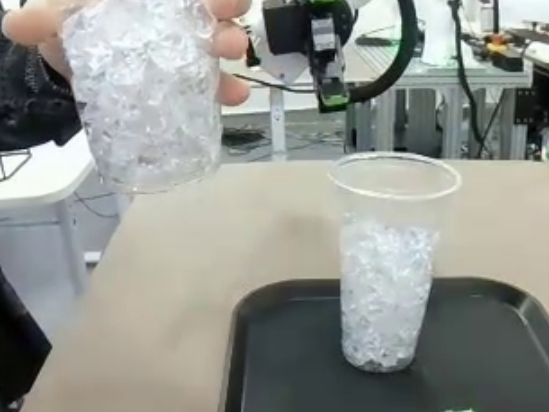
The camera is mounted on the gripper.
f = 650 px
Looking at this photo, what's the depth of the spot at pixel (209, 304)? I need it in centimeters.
Depth: 57.5 centimeters.

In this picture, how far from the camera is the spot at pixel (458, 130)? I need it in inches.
It's roughly 98.3 inches from the lens.

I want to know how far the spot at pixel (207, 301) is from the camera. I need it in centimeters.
It's roughly 57.9 centimeters from the lens.

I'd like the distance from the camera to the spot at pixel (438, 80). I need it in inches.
The depth is 87.5 inches.

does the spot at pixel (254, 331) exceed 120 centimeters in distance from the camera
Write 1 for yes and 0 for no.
0

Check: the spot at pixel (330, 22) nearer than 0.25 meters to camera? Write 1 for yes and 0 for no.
0

